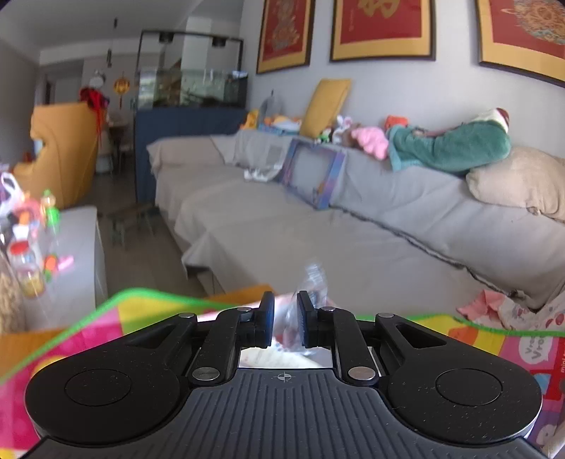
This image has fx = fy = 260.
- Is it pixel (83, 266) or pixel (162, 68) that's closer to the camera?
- pixel (83, 266)
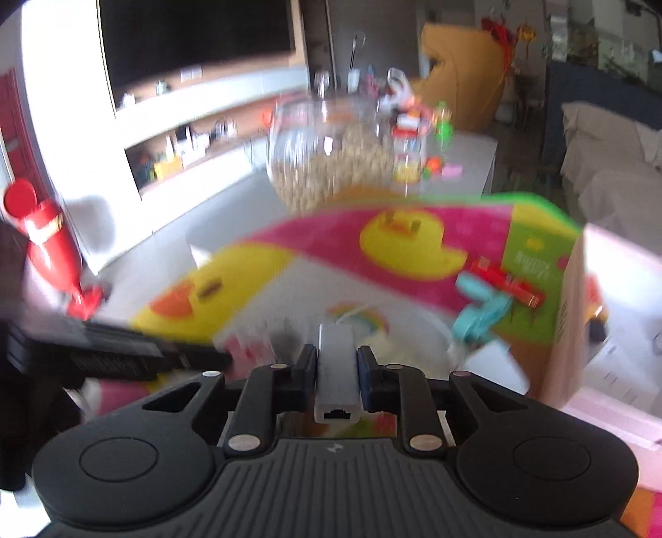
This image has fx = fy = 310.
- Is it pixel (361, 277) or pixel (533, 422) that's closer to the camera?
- pixel (533, 422)
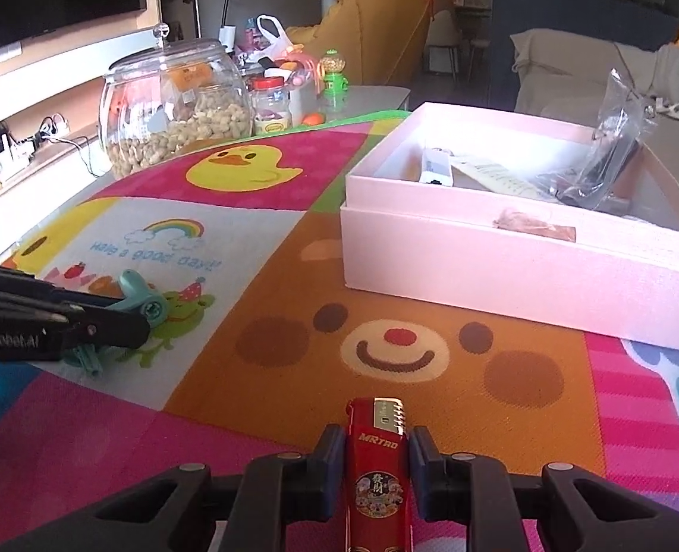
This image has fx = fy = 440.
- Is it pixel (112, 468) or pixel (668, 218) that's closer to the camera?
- pixel (112, 468)
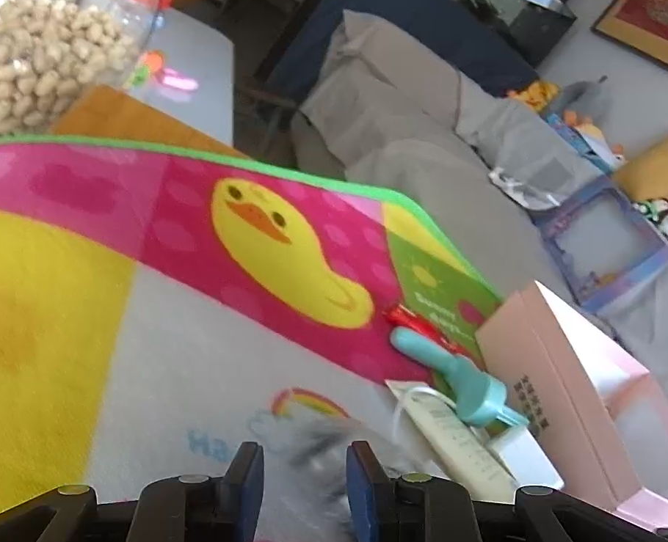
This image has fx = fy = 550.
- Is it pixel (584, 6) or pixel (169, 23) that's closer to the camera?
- pixel (169, 23)
